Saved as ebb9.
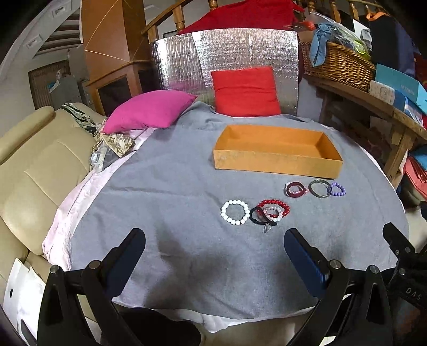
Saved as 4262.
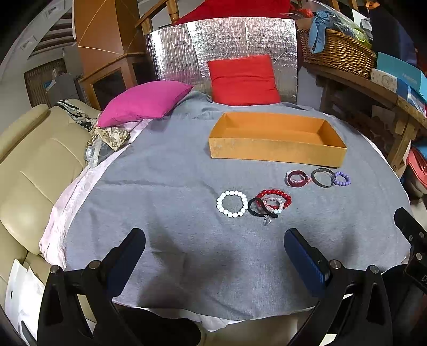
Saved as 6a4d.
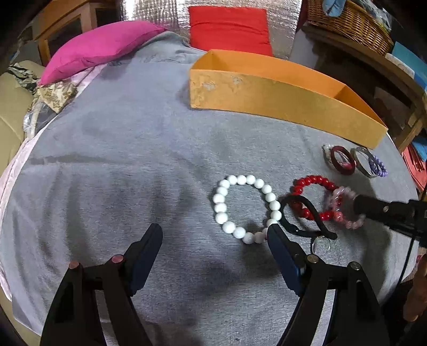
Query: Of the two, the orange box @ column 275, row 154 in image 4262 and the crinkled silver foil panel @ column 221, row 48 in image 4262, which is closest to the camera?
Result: The orange box
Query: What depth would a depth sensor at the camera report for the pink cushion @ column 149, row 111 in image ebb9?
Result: Roughly 59.2 centimeters
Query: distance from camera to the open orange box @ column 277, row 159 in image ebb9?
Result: Roughly 39.7 centimeters
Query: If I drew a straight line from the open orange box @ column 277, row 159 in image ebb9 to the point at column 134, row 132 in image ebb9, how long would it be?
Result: Roughly 67.2 centimeters
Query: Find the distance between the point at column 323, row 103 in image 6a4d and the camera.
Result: Roughly 17.5 centimeters
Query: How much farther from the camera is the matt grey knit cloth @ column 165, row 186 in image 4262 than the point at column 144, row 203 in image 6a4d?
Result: 24.8 centimeters
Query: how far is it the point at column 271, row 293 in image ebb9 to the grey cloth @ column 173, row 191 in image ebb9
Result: Roughly 33.7 centimeters
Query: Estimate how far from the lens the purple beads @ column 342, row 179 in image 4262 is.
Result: Roughly 32.2 centimeters
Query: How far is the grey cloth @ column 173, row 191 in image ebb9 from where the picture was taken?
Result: Roughly 42.7 centimeters
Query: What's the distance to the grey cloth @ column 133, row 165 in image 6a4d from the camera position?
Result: Roughly 16.9 centimeters
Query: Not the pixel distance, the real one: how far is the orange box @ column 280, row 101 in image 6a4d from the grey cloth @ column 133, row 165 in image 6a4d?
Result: Roughly 20.7 centimeters
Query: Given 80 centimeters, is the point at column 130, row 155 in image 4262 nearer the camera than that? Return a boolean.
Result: True
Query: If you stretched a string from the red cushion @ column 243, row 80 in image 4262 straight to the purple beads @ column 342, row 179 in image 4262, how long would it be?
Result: Roughly 80.6 centimeters
